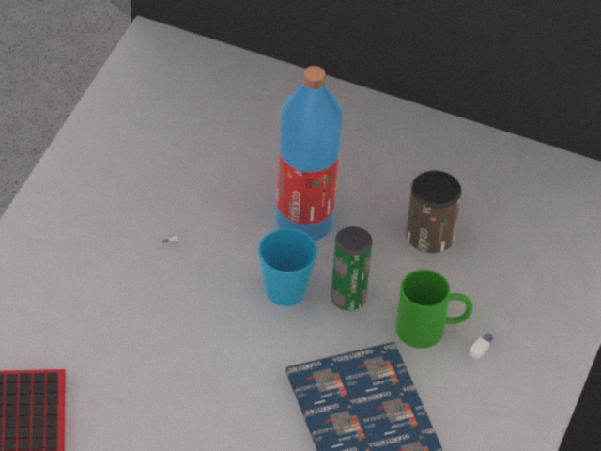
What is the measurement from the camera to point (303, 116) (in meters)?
3.069

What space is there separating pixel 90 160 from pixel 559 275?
2.427 ft

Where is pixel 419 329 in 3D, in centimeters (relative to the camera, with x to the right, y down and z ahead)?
(17.0, 14.8, 309.5)

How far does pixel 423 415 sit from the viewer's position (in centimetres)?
303.0

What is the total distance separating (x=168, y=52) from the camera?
11.504 feet

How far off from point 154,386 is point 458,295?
451 mm

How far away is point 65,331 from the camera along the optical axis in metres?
3.120

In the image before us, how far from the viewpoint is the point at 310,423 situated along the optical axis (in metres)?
3.013

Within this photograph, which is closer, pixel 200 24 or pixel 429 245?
pixel 429 245

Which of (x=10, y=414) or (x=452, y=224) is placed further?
(x=452, y=224)

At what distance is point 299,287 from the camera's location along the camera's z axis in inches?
123.35

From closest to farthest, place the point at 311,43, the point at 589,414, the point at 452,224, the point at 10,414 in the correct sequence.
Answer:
the point at 10,414 < the point at 452,224 < the point at 311,43 < the point at 589,414

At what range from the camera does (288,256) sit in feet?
10.426

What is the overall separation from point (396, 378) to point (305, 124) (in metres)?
0.382

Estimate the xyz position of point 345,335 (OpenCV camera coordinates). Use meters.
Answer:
(0.065, 0.160, 3.136)

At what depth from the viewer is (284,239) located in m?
3.156

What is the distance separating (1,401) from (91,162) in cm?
48.4
